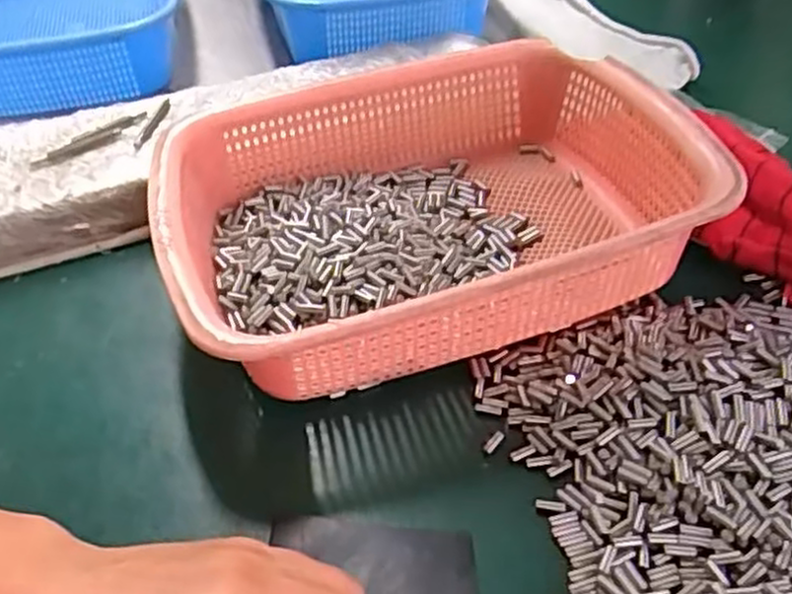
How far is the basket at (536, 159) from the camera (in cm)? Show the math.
Edges: (170, 292), (725, 144)
True size ≈ 33.2 cm
Size in the image = √((725 - 170)² + (292 - 144)²) = 574 px
Focal length ≈ 770 px
Distance = focal length × true size / size in the image = 770 × 33.2 / 574 = 44.5 cm
